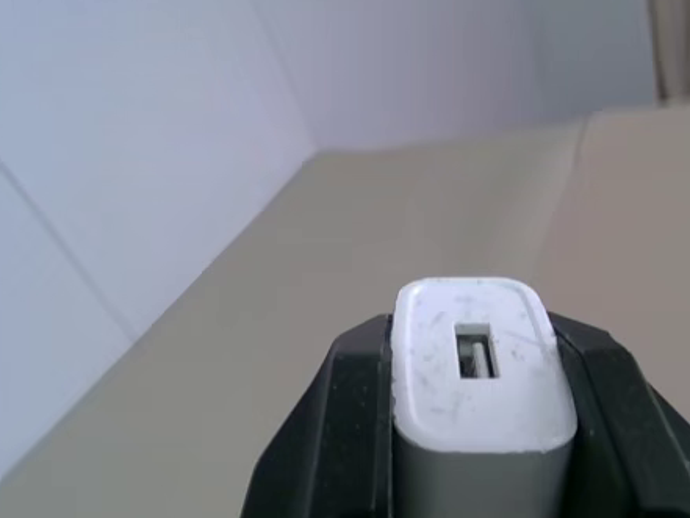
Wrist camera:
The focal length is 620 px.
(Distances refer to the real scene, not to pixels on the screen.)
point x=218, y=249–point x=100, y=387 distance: 21.4cm.
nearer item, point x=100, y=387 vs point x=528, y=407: Point x=528, y=407.
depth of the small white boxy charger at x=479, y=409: 7.0cm.
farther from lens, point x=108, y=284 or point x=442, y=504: Point x=108, y=284.
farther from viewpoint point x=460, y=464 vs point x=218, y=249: Point x=218, y=249.
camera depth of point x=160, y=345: 62.0cm.
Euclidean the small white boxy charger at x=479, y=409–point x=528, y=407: 0.6cm.
